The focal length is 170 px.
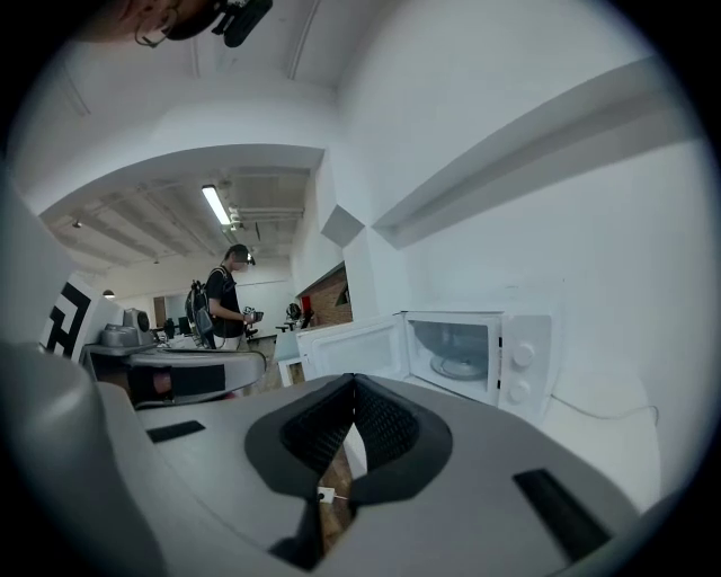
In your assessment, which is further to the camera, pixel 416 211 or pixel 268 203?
pixel 268 203

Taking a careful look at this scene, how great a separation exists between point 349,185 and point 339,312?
154.7 centimetres

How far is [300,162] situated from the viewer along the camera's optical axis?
43.06 inches

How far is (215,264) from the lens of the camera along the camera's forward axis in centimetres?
429.9

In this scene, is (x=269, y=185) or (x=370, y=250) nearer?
(x=370, y=250)

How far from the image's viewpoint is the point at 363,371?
50.9cm

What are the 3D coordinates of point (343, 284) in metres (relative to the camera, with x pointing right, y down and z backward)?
(-0.193, -0.043, -1.945)

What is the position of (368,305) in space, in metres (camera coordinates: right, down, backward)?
(0.055, 0.107, -1.025)

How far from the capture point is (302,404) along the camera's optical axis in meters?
0.066

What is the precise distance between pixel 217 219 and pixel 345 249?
2808 mm

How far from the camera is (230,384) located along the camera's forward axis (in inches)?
3.77

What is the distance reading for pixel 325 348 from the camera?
462 mm

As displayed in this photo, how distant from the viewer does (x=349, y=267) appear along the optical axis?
1.220 meters

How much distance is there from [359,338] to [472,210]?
2.127 ft

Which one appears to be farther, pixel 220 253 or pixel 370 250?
pixel 220 253

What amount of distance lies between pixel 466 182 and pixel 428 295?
55.0 cm

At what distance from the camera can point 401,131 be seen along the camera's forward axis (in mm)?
600
